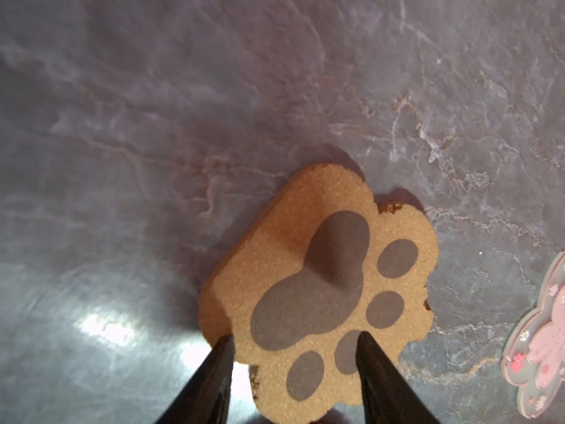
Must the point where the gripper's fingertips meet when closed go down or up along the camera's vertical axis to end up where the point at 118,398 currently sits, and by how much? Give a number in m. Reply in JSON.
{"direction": "down", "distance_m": 0.018}

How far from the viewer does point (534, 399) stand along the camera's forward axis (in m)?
0.209

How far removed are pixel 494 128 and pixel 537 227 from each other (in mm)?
89

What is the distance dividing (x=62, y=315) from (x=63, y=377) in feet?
0.074

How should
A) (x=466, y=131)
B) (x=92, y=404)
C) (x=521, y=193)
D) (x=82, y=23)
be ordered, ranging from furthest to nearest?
(x=521, y=193), (x=466, y=131), (x=92, y=404), (x=82, y=23)

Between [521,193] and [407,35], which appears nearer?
[407,35]

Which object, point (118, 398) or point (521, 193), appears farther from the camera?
point (521, 193)

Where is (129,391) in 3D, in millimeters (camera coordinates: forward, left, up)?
(98, 60, -66)

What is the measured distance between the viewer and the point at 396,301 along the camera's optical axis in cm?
12.3

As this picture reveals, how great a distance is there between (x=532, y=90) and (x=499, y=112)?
2.9 centimetres

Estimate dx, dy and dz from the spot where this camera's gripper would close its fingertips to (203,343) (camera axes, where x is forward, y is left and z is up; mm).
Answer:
(8, 37, -1)

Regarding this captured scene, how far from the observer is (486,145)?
0.422ft

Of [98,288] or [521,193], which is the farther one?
[521,193]

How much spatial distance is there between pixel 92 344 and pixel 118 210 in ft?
0.155

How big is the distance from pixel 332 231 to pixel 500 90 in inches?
4.82

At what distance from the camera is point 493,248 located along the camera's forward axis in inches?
5.86

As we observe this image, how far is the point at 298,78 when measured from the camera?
0.092m

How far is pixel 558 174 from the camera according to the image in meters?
0.154

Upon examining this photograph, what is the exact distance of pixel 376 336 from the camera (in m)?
0.124

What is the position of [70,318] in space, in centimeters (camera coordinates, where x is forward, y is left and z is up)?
(8.6, 7.2, -3.4)

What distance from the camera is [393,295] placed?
0.122 m

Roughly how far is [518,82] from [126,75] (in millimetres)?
191

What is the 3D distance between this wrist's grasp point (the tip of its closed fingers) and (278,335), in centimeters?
1.4

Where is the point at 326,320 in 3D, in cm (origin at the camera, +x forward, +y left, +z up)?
(11.3, -2.1, -4.8)

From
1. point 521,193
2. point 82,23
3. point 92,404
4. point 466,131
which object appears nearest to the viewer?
point 82,23

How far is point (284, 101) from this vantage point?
0.302 feet

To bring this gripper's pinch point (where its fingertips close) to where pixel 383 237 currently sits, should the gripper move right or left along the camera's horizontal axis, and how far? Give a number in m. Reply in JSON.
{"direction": "right", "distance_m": 0.044}
